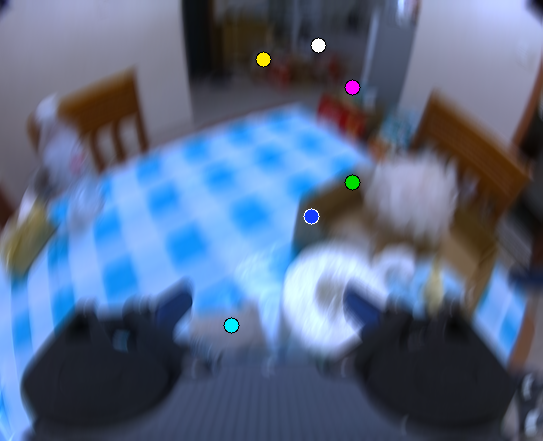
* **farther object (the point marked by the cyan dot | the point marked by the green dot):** point marked by the green dot
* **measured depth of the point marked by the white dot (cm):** 349.8
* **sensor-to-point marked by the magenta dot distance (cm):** 287.1
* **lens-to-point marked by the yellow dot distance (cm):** 292.4
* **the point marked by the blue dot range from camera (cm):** 28.4
